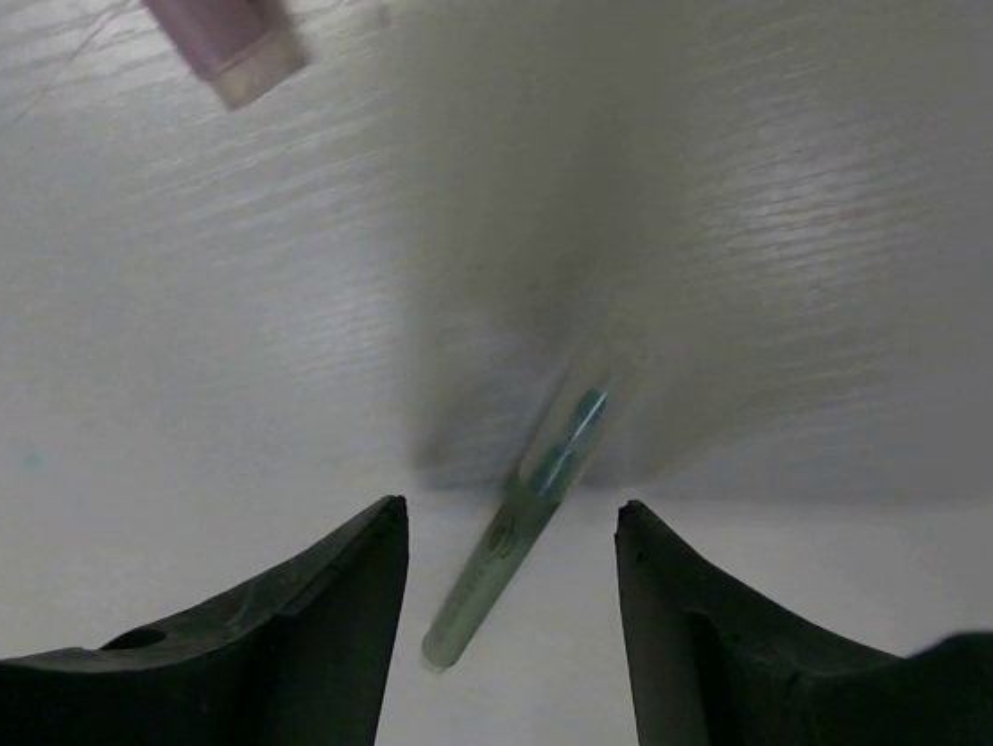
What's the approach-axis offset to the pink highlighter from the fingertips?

Looks like 2.0 cm.

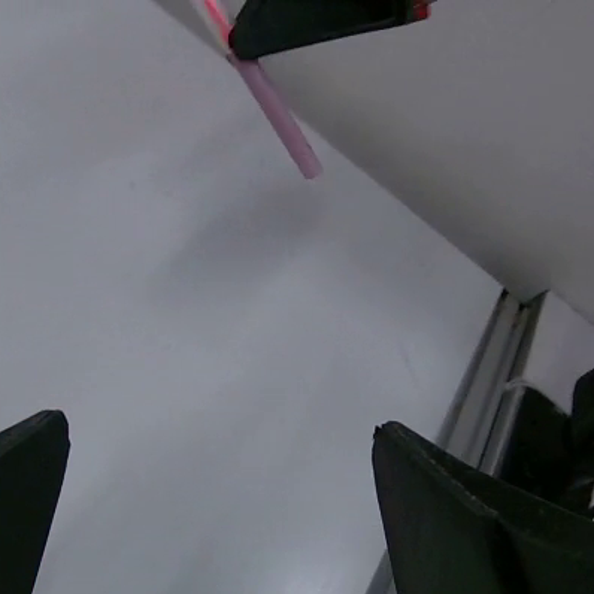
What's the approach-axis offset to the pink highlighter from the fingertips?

Looks like 21.4 cm.

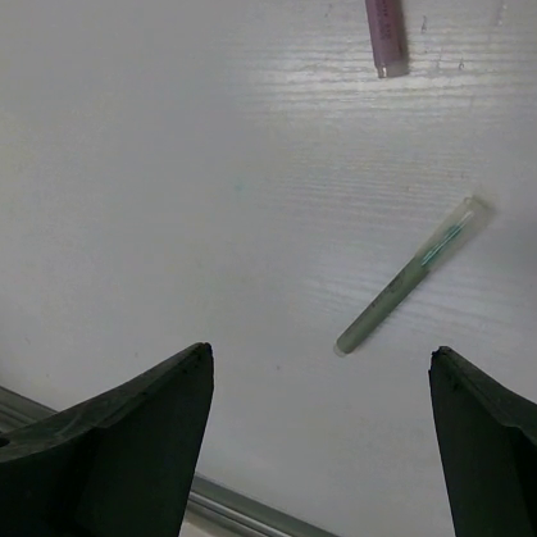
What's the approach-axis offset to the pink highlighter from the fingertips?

Looks like 13.4 cm.

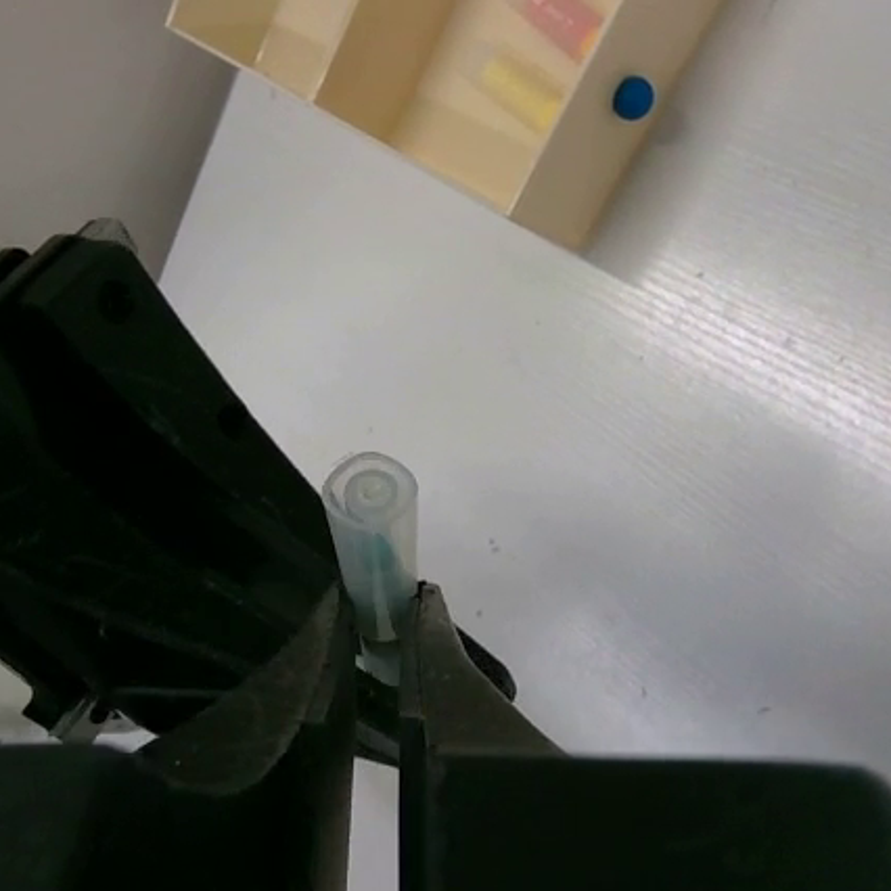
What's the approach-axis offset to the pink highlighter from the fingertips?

Looks like 39.5 cm.

